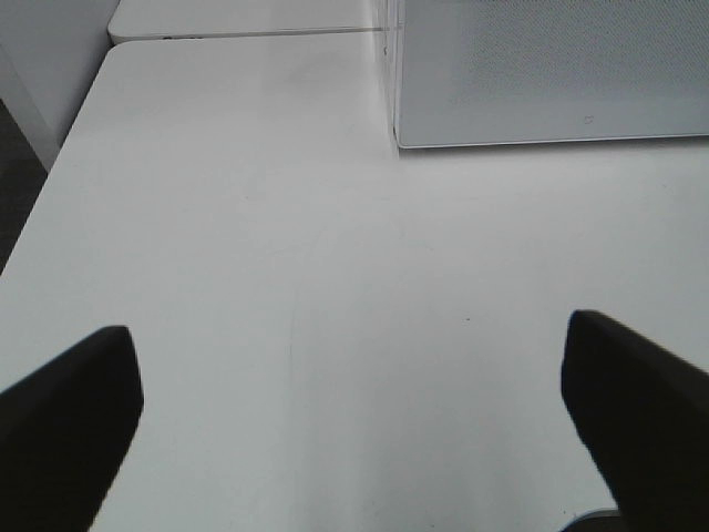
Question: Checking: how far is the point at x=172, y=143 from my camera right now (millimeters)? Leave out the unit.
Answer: 573

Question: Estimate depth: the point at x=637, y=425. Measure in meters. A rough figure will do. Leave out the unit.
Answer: 0.10

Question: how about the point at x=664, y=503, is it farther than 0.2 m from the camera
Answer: No

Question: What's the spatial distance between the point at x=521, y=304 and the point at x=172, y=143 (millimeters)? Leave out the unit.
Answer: 382

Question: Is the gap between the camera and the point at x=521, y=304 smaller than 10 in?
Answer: No

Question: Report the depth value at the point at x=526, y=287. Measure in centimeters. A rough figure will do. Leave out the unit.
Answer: 44

